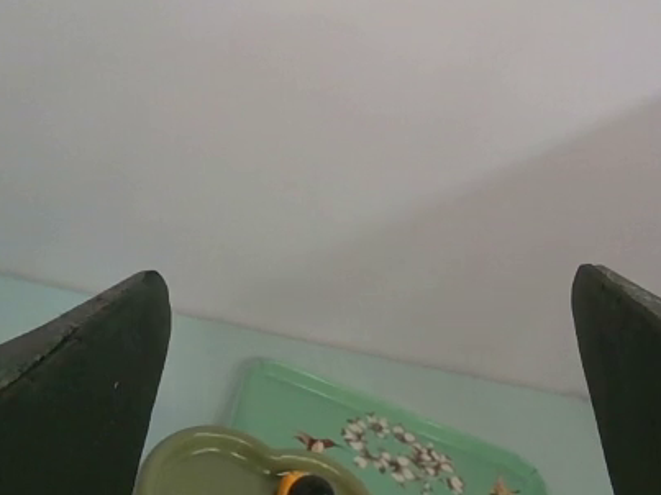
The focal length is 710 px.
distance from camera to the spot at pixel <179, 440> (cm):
49.6
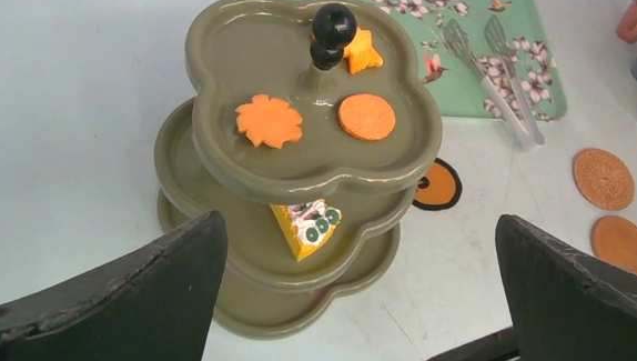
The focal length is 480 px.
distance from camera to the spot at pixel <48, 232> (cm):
54.5
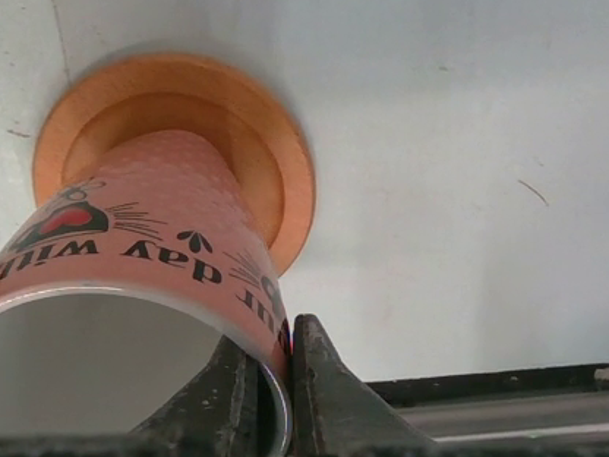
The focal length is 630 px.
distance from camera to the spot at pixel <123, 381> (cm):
15.6
